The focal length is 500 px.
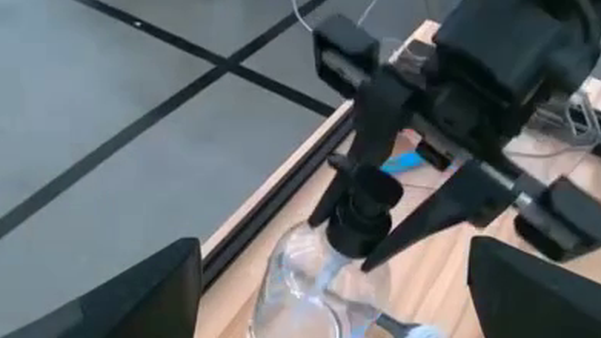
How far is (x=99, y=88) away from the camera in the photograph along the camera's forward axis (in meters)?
2.052

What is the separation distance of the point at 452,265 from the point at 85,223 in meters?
1.358

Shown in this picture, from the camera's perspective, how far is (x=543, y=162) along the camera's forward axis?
0.656 m

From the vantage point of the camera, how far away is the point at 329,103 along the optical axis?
205.3 centimetres

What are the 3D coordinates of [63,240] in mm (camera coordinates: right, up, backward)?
(-740, -224, -1539)

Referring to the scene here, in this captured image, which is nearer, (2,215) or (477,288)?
(477,288)

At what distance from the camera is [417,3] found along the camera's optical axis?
265.1 cm

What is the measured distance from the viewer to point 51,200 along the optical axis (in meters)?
1.645

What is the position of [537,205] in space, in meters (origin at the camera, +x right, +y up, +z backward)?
(0.117, -0.018, -0.247)

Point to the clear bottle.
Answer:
(311, 309)

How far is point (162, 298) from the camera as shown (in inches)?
3.19

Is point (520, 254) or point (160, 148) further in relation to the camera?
point (160, 148)

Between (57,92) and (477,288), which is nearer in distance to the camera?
(477,288)

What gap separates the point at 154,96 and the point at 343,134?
5.060 ft

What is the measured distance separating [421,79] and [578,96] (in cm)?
58.5

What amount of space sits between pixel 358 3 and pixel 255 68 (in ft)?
2.582

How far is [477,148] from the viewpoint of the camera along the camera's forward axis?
25.8cm

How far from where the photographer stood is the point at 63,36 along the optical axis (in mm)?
2298
